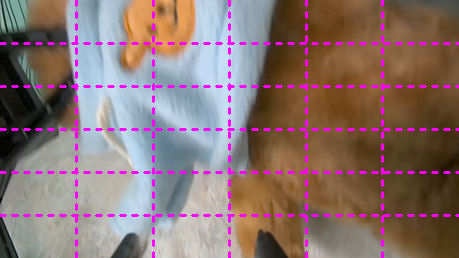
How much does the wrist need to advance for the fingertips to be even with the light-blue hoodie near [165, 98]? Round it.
Around 4 centimetres.

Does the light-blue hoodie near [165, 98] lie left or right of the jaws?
Left.

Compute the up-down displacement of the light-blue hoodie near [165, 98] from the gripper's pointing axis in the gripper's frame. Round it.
3 centimetres up.

